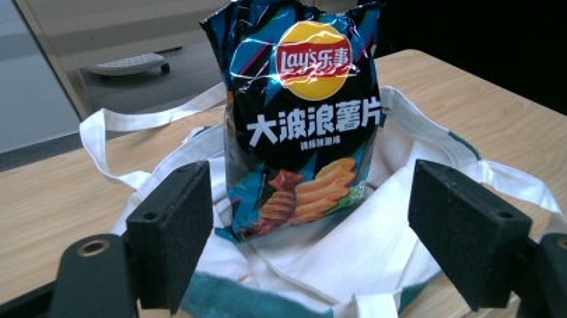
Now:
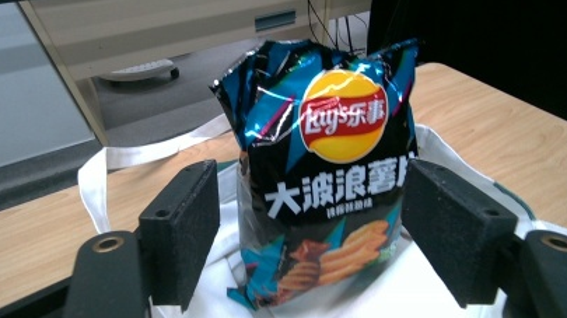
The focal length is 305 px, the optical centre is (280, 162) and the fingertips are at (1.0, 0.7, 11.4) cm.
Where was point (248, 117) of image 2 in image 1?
[233, 57]
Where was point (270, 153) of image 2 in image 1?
[251, 88]
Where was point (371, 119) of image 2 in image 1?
[337, 64]
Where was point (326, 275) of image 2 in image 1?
[302, 206]
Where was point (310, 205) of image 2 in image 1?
[285, 136]
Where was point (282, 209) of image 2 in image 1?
[261, 138]
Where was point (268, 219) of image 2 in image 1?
[249, 147]
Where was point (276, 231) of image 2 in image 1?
[257, 159]
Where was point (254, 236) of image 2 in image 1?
[238, 169]
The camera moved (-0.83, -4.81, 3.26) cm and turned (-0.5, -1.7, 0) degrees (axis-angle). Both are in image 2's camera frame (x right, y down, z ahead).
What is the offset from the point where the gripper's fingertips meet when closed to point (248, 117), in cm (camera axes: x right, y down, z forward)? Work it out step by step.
In image 1: (233, 57)
Lens distortion: small
Without the rotation = (233, 57) rotated by (0.5, 1.7, 0) degrees = (242, 54)
Parallax in y = 54 - 117 = -63 px
Pixels from centre = 54 - 162 = -108 px
Depth = (focal length * move down - pixels from centre * move ahead) / parallax = (305 * (-4.81) - (-108) * 3.26) / (-63) = (-1467.05 - (-352.08)) / (-63) = -1114.97 / (-63) = 17.7 cm
Right of the camera = (x - centre x) * depth / focal length = (248 - 280) * 17.7 / 305 = -1.9 cm
Down from the camera = (y - centre y) * depth / focal length = (117 - 162) * 17.7 / 305 = -2.6 cm
From the fingertips = (right, down, depth) - fingertips = (-1.9, -2.6, 17.7) - (1.0, 0.7, 11.4) = (-2.9, -3.3, 6.3) cm
If I closed now, would that point be between the fingertips? no
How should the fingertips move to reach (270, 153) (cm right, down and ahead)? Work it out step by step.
In image 1: (251, 88)
Lens distortion: small
Without the rotation = (251, 88) rotated by (0.5, 1.7, 0) degrees = (260, 85)
Parallax in y = 85 - 153 = -68 px
Pixels from centre = 85 - 162 = -77 px
Depth = (focal length * move down - pixels from centre * move ahead) / parallax = (305 * (-4.81) - (-77) * 3.26) / (-68) = (-1467.05 - (-251.02)) / (-68) = -1216.03 / (-68) = 17.9 cm
Right of the camera = (x - centre x) * depth / focal length = (270 - 280) * 17.9 / 305 = -0.6 cm
Down from the camera = (y - centre y) * depth / focal length = (153 - 162) * 17.9 / 305 = -0.5 cm
From the fingertips = (right, down, depth) - fingertips = (-0.6, -0.5, 17.9) - (1.0, 0.7, 11.4) = (-1.6, -1.2, 6.5) cm
If I closed now, would that point be between the fingertips? no
